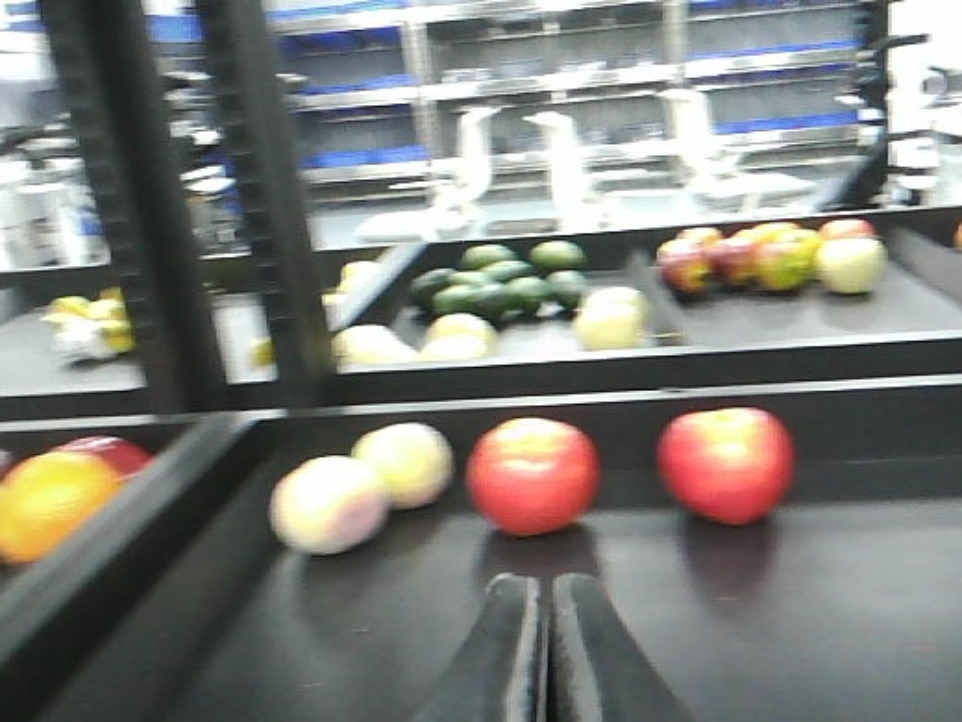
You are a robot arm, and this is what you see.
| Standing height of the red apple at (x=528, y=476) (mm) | 79 |
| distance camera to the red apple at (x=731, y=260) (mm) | 1377 |
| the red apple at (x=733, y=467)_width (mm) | 103 |
